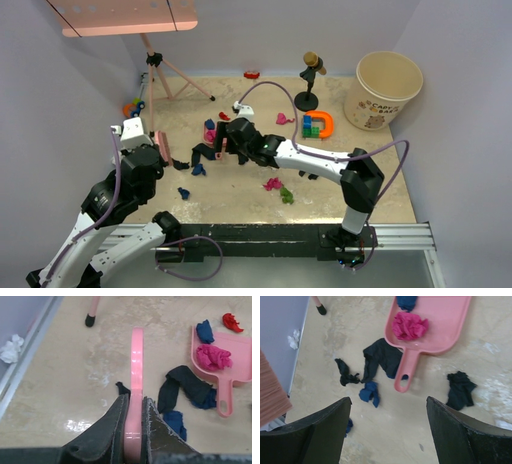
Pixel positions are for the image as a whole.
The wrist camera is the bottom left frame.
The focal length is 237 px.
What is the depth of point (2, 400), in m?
0.437
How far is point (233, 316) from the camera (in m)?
0.520
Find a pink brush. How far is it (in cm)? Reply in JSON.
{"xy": [137, 362], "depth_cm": 17.9}
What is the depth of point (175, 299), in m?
0.554
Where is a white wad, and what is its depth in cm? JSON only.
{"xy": [10, 349], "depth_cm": 46.8}
